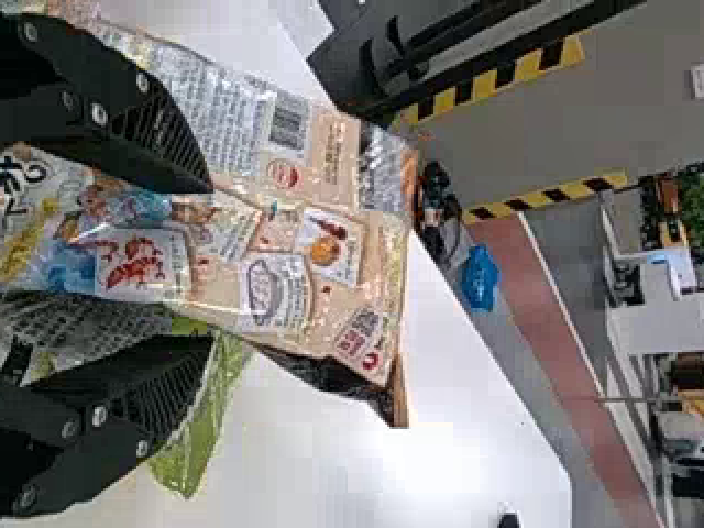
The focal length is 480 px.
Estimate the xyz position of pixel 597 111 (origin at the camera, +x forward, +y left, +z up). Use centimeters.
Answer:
(193.2, -101.1, 63.1)

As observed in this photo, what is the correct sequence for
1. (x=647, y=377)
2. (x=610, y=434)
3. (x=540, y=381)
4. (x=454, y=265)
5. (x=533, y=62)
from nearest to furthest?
(x=533, y=62)
(x=454, y=265)
(x=540, y=381)
(x=610, y=434)
(x=647, y=377)

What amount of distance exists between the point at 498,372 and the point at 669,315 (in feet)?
19.799

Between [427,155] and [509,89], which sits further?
[427,155]

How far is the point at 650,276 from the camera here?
548.6 cm

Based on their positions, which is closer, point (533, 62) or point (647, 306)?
point (533, 62)

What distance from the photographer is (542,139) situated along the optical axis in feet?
6.867

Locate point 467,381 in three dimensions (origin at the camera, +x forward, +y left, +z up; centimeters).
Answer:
(68.5, -16.6, -17.0)

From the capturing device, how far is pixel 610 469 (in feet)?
14.587

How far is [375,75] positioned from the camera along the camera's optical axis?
2.076 m

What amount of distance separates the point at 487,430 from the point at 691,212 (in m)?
9.695

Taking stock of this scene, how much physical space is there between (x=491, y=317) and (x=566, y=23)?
1.843 meters

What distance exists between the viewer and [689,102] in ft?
5.853

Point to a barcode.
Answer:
(289, 119)

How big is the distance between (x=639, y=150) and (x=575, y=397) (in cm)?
264.6

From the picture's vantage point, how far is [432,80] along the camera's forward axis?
131.1 cm

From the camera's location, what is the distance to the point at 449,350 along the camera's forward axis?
66.0 cm

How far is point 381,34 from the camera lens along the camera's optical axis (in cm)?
225.3
